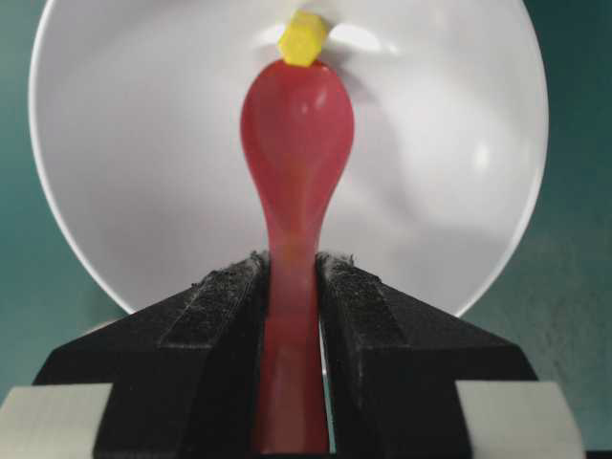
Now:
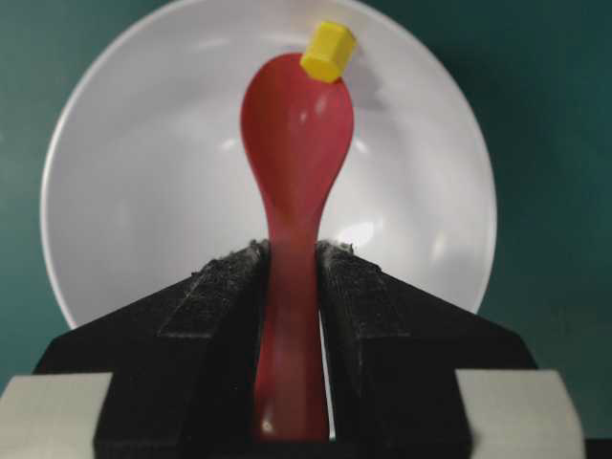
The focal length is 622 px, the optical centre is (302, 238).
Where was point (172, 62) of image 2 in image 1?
out of view
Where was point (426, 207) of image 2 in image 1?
[471, 99]
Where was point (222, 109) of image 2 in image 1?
out of view
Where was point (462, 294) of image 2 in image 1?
[503, 212]
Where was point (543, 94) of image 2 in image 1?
out of view
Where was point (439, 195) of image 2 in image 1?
[487, 86]
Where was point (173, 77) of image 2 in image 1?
out of view
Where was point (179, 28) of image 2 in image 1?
out of view
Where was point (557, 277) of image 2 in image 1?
out of view
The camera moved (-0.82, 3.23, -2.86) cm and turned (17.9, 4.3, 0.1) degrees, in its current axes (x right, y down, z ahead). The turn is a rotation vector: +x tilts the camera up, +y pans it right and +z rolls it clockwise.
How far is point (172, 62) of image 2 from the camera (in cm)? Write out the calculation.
In image 1: out of view, so can't triangulate
Estimated depth ≈ 25.5 cm
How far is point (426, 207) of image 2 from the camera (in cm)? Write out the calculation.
In image 1: (471, 99)
Lens distortion: small
Corrected for the turn = (471, 99) rotated by (-17.9, -4.3, -0.1) degrees = (419, 296)
Disparity in y = 296 - 207 = 89 px
Pixels from centre = 296 - 238 = 58 px
Depth = (focal length × move down - pixels from centre × move ahead) / disparity = (622 × 3.23 - 58 × (-2.86)) / 89 = (2009.06 - (-165.88)) / 89 = 2174.94 / 89 = 24.4 cm
